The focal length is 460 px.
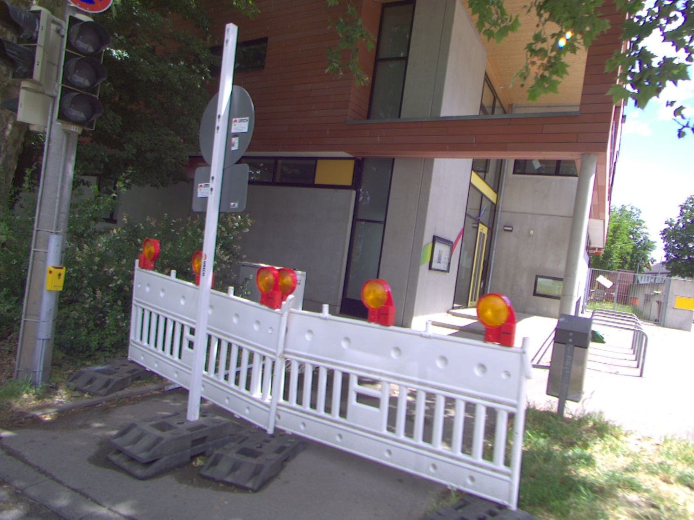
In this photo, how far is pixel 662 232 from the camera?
6366 cm

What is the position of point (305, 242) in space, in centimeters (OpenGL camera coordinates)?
(-101, 41, -1151)

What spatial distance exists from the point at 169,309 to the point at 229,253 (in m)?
1.85

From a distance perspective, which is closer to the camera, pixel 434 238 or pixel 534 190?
pixel 434 238

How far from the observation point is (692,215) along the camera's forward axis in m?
59.3

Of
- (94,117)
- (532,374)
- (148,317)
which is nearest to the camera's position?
(94,117)

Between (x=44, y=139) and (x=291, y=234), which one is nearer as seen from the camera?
(x=44, y=139)

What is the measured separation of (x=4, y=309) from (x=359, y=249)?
24.0 feet

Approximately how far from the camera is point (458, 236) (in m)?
11.9

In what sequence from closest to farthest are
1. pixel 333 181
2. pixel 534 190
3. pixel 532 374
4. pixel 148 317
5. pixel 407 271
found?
pixel 148 317
pixel 532 374
pixel 407 271
pixel 333 181
pixel 534 190

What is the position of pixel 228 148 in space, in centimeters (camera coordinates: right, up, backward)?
(-85, 78, -341)

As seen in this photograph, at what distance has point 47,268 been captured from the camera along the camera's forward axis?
401 cm

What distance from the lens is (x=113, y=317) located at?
4.93 meters

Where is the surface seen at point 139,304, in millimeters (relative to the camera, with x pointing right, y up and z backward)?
(-2031, -430, -4688)

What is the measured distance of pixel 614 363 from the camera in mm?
8377

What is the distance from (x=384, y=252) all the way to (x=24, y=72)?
7.48 meters

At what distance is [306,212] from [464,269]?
6.97m

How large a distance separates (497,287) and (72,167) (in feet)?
44.7

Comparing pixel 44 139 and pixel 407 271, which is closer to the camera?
pixel 44 139

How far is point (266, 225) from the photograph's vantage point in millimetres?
12316

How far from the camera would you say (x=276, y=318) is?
354cm

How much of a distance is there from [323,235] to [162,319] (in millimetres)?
6925

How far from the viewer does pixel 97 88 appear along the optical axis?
4012 millimetres
